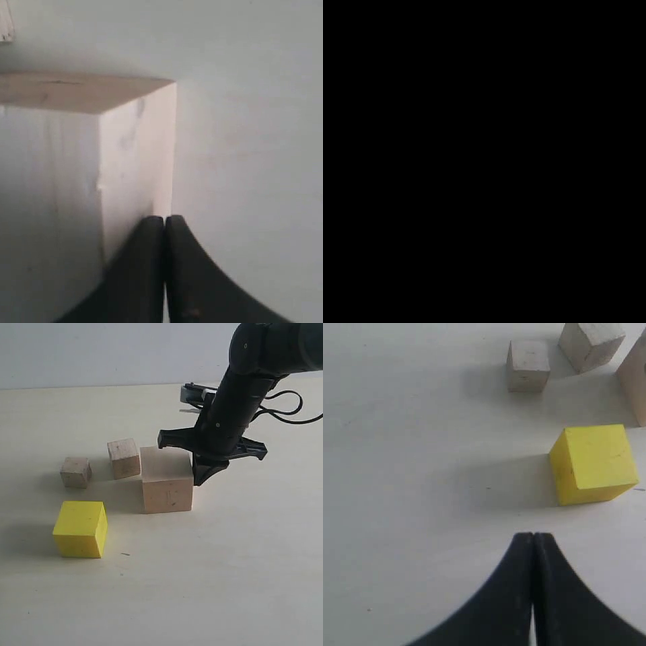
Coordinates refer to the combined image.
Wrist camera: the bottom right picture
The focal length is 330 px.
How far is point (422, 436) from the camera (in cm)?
33.7
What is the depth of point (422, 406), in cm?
34.8
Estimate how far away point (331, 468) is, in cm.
30.9
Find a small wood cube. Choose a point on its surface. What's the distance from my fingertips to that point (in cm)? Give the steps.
Where the fingertips would meet: pixel (537, 557), depth ≈ 12.0 cm
Small wood cube: pixel (589, 342), depth ≈ 36.0 cm
Forward = object depth − fingertip depth = 36.0 − 12.0 = 24.0 cm
Right of the fingertips ≈ 6.0 cm
Down from the fingertips ≈ -16.9 cm
Straight-line distance = √(forward² + right² + down²) = √(24.0² + 6.0² + (-16.9)²) = 30.0 cm
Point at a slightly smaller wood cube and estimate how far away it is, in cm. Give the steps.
Pixel: (528, 365)
Edges: (528, 340), (528, 392)
Apparent size = 392 − 340 = 52 px
Physical size ≈ 5.4 cm
Depth = focal length × physical size / apparent size = 330 × 5.4 / 52 = 34.3 cm
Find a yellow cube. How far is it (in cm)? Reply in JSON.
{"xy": [595, 464], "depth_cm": 29.3}
